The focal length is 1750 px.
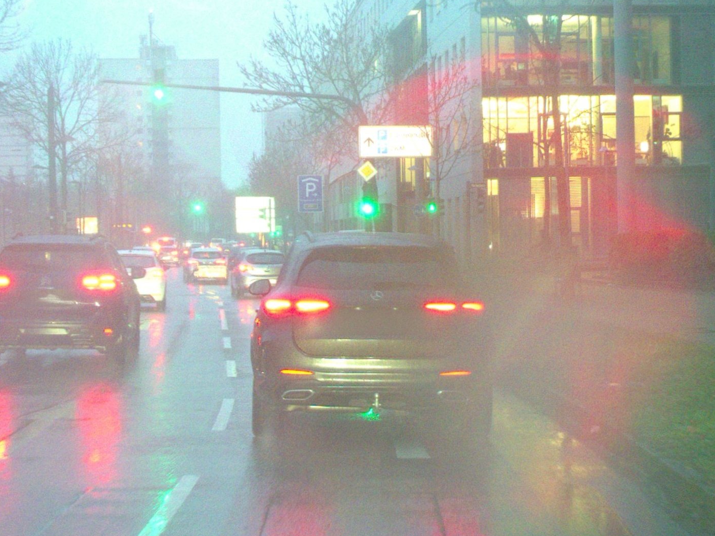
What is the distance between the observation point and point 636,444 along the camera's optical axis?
12.8 m

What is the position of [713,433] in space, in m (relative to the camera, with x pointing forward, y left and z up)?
(12.23, -2.49, -1.15)

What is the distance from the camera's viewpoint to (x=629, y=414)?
46.3 feet

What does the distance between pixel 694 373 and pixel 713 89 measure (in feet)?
198

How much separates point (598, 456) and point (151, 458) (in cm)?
324

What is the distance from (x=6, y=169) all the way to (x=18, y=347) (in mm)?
2096

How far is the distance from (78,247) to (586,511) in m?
10.2

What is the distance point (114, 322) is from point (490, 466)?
9.49 meters

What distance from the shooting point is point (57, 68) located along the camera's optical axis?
160ft

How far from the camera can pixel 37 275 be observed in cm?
2087

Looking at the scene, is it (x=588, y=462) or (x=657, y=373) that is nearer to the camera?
(x=588, y=462)

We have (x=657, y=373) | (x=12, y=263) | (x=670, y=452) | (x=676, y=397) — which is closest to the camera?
(x=670, y=452)

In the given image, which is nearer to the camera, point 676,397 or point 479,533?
point 479,533

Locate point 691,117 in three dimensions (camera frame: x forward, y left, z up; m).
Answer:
(75.84, -14.52, 6.49)

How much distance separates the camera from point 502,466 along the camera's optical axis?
12412 millimetres

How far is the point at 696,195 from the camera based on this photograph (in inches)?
2964

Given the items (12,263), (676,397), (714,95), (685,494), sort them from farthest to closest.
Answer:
(714,95), (12,263), (676,397), (685,494)

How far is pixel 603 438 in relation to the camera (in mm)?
13634

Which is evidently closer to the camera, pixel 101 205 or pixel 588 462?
pixel 588 462

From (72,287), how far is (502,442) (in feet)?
31.5

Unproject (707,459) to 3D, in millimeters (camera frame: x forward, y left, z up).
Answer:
(11388, -2285, -1242)

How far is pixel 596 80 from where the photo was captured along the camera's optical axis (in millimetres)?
46068

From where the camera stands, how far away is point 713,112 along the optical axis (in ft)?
248
